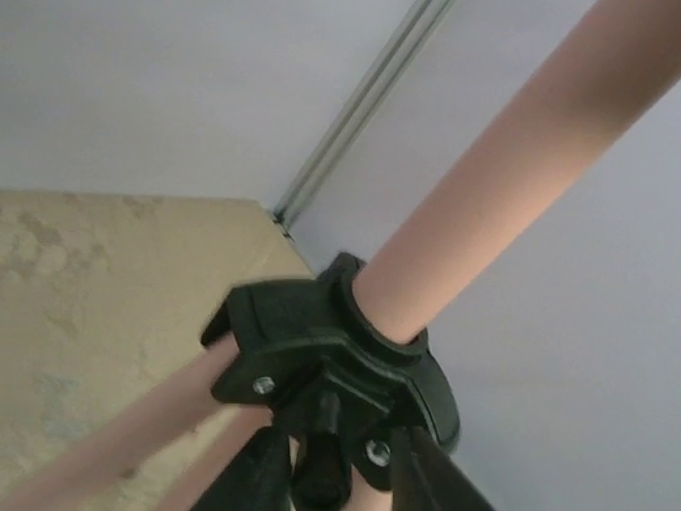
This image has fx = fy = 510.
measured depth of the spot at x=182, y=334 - 497 millimeters
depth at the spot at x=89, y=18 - 432 millimeters
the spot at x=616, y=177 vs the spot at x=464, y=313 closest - the spot at x=616, y=177
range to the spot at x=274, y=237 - 723 millimeters
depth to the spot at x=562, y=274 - 589 millimeters
